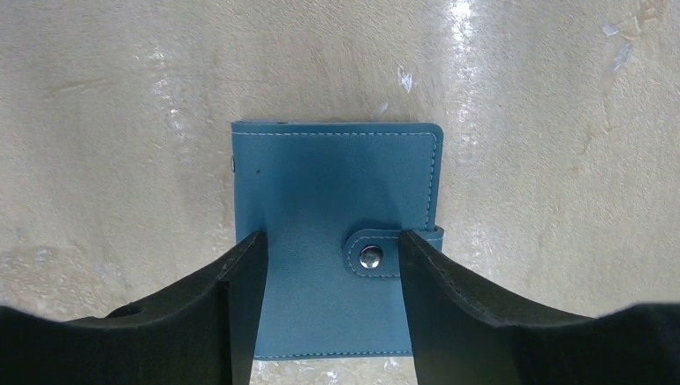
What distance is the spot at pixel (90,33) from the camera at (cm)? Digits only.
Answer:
13.9
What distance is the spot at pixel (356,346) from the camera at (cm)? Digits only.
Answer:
16.6
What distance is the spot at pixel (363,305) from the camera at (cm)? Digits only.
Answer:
16.1
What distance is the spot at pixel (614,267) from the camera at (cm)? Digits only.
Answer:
18.1
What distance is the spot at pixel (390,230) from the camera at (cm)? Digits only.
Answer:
15.3
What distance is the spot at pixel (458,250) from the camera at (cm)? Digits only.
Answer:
17.3
